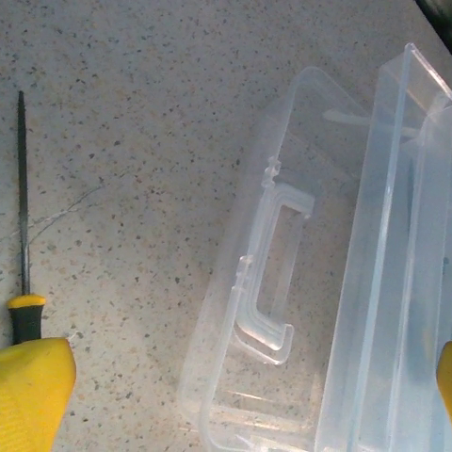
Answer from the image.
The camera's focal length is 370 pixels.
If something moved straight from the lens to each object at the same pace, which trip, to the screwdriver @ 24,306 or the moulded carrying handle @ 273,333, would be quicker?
the screwdriver
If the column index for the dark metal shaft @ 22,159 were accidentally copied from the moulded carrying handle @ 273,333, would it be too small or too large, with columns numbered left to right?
too large
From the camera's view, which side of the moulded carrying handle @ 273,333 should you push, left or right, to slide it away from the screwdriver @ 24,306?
left
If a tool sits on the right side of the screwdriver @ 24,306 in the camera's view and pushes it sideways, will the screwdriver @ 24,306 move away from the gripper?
yes
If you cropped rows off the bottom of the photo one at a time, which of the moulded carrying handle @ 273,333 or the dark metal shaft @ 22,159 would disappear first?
the moulded carrying handle
